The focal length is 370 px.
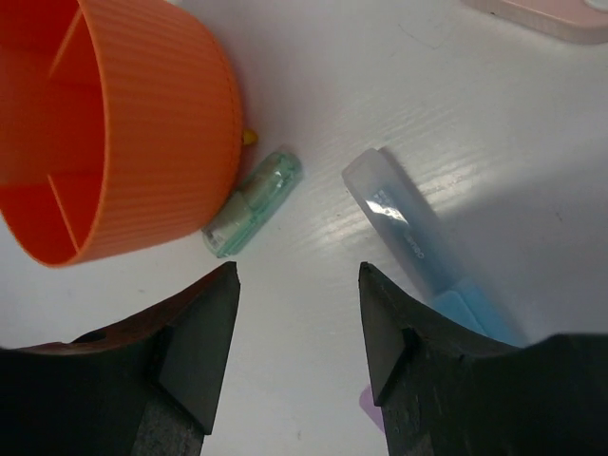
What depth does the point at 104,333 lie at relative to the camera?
0.079 metres

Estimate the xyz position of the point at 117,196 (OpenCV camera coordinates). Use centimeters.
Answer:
(-8.2, -1.2, 15.6)

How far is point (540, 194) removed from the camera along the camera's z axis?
0.148 meters

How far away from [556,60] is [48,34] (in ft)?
0.706

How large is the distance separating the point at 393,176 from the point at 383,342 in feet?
0.313

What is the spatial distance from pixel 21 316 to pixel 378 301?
573 millimetres

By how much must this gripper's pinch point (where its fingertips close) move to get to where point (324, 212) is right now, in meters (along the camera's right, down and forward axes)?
(0.012, -0.026, 0.056)

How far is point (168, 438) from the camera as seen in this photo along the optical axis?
0.265 ft

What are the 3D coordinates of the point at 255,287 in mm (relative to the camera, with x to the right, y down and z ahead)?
(-37, 40, 243)

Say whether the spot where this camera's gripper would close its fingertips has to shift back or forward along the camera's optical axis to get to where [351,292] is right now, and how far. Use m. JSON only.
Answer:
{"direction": "forward", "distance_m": 0.054}

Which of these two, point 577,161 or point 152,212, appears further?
point 152,212

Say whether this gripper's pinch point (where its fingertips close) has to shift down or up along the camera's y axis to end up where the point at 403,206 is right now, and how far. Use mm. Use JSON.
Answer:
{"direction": "up", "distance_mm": 28}

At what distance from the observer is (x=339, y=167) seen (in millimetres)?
197

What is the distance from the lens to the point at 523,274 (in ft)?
0.508

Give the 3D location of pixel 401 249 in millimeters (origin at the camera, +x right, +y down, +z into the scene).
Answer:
(41, 11, 174)

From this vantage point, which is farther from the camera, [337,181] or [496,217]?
[337,181]

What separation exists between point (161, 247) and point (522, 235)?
249 mm

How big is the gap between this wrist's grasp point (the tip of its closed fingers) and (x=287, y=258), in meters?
0.076

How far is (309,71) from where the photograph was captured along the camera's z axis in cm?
19.9

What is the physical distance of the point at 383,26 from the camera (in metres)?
0.174

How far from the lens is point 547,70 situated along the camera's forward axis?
0.141 metres

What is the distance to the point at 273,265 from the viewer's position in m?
0.232

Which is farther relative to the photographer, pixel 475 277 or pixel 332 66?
pixel 332 66

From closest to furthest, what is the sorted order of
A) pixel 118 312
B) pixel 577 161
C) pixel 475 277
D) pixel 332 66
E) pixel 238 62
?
pixel 577 161 < pixel 475 277 < pixel 332 66 < pixel 238 62 < pixel 118 312

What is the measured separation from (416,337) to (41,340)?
546 millimetres

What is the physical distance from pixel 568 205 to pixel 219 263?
7.99 inches

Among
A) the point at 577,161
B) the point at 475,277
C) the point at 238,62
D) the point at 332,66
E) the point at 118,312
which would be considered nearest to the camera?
the point at 577,161
